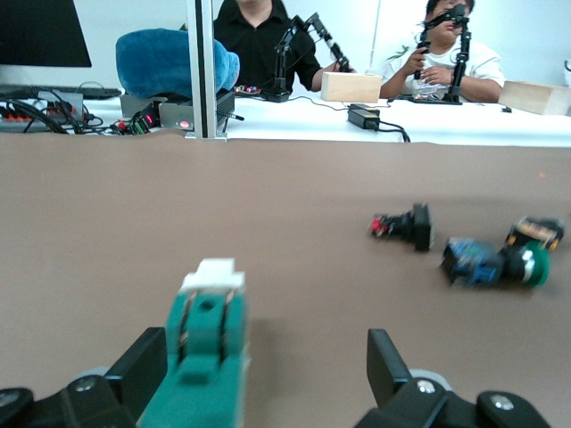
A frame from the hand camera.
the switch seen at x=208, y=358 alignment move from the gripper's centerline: Left: 3 centimetres and down: 1 centimetre
